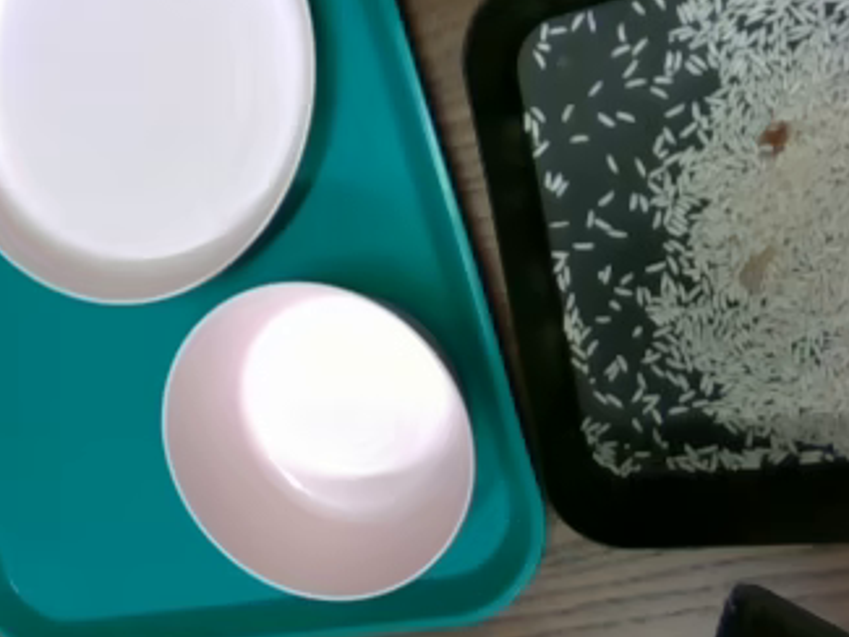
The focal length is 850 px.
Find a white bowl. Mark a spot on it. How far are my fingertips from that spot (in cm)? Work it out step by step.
Where the fingertips would meet: at (301, 631), depth ≈ 9.5 cm
White bowl: at (320, 432), depth ≈ 35.4 cm
Ahead = object depth - fingertip depth = 35.4 - 9.5 = 25.9 cm
Right of the fingertips ≈ 0.7 cm
Down from the fingertips ≈ 1.2 cm
Straight-line distance = sqrt(ahead^2 + right^2 + down^2) = sqrt(25.9^2 + 0.7^2 + 1.2^2) = 25.9 cm
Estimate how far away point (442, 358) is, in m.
0.313
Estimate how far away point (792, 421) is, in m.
0.284
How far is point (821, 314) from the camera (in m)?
0.274
